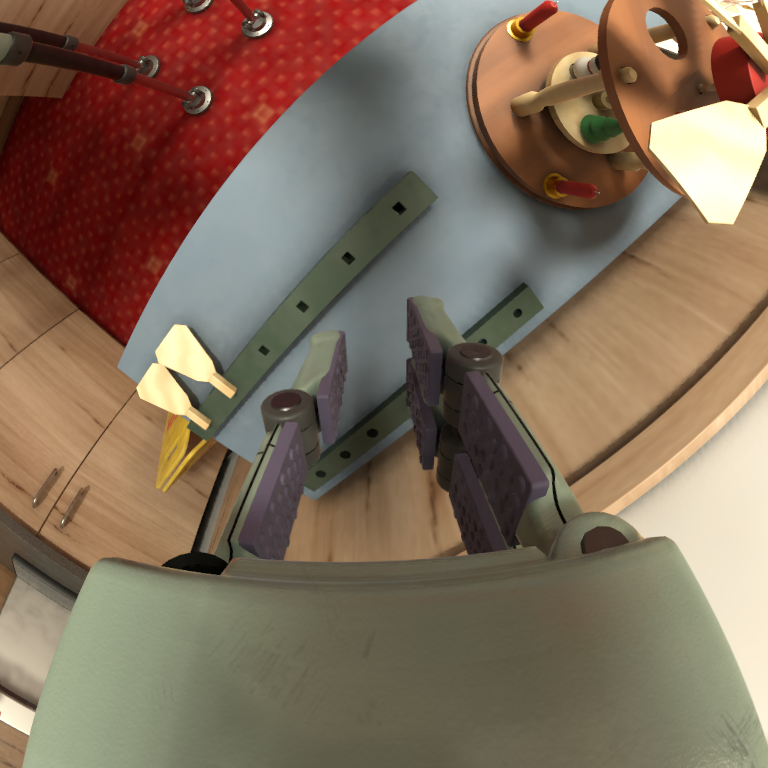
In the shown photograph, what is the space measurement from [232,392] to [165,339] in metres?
0.104

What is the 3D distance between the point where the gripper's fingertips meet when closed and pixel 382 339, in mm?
294

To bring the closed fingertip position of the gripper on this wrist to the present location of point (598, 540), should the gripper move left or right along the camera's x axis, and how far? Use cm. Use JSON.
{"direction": "right", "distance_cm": 3.2}

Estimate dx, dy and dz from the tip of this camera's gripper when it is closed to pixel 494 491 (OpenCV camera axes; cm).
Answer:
(2.5, 2.6, -6.2)

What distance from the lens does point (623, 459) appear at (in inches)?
9.52

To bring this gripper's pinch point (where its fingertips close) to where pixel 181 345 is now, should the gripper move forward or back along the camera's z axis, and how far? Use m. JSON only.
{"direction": "forward", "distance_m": 0.245}

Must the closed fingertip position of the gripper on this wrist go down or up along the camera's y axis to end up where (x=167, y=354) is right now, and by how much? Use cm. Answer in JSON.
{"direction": "up", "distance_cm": 3.0}

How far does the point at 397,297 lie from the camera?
15.50 inches

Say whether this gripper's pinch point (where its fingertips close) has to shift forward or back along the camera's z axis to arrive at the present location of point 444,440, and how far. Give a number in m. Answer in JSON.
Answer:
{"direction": "back", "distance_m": 0.029}

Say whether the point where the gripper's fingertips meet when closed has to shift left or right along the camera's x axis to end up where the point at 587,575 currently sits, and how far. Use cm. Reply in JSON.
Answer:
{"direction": "right", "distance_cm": 2.6}

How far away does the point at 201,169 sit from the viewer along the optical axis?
2.878 ft

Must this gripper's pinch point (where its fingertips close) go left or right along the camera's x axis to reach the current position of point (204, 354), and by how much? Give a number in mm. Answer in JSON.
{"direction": "left", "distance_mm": 209}

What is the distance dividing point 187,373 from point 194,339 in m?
0.041

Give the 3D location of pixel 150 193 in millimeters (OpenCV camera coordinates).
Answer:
(-763, -622, 891)

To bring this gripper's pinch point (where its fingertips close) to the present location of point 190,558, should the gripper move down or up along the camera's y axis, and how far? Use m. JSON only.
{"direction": "down", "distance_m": 0.034}

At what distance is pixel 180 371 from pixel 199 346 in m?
0.038

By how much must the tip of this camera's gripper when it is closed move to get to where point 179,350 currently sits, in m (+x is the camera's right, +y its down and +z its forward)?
(-0.237, -0.035, 0.245)

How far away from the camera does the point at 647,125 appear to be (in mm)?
136

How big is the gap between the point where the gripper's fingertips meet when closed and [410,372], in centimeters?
1.6

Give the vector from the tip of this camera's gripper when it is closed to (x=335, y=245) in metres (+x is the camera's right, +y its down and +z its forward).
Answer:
(-0.045, -0.130, 0.201)
